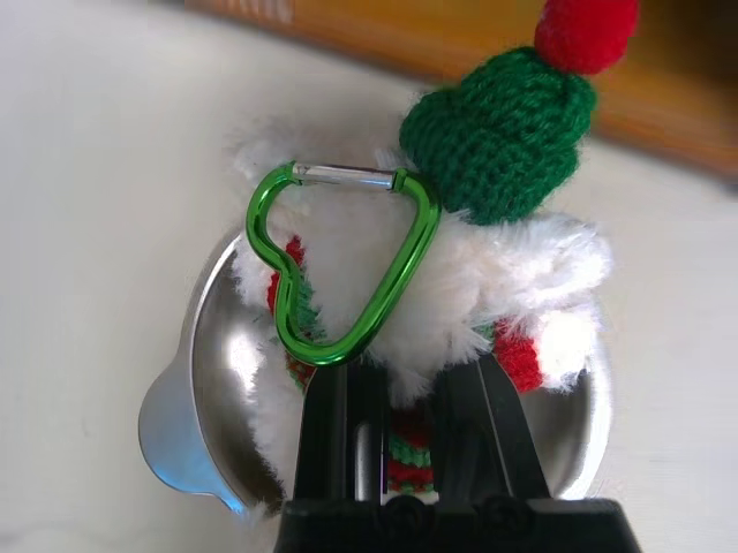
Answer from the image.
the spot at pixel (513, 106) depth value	8 centimeters
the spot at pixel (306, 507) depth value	6 centimeters
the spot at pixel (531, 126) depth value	8 centimeters
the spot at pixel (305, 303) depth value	10 centimeters
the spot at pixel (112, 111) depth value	24 centimeters
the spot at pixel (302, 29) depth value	22 centimeters
